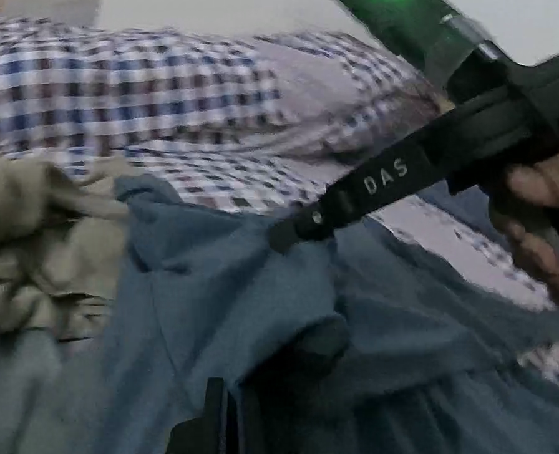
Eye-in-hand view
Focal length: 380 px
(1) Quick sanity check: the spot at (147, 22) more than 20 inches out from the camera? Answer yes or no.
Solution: Yes
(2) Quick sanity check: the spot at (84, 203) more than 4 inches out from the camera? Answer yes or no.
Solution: Yes
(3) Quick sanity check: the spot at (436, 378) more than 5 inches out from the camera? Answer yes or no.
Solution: Yes
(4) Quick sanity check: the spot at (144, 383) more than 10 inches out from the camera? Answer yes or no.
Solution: No
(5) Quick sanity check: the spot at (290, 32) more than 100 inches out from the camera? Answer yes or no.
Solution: No
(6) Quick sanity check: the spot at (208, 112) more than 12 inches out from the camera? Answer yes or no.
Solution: Yes
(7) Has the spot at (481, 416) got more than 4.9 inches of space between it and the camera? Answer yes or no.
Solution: Yes
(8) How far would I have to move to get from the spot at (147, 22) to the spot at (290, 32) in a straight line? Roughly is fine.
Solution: 20 inches
